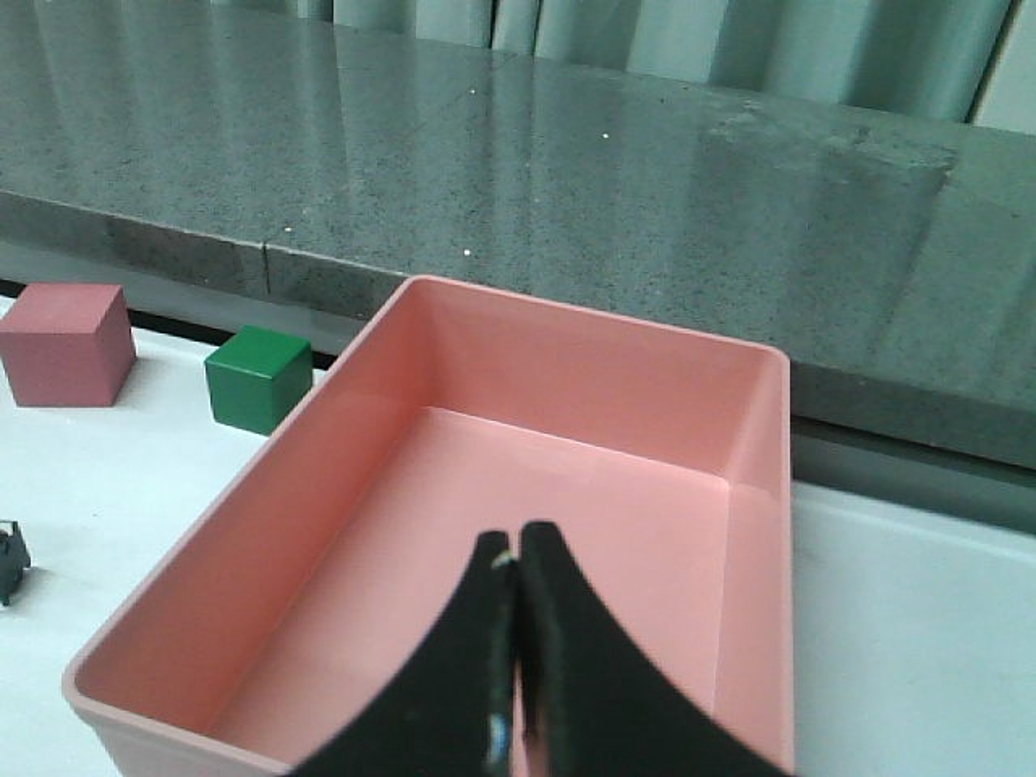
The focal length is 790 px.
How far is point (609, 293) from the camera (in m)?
0.523
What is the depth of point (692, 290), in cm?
53.5
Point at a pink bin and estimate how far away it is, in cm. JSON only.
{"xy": [761, 486], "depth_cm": 41.7}
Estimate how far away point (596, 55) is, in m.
1.027
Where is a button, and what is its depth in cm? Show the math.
Location: (8, 564)
Opposite edges: (15, 522), (15, 593)
Span in the image = 593 - 522 = 71 px
True span ≈ 3.7 cm
Depth = focal length * true span / span in the image = 790 * 3.7 / 71 = 41.2 cm
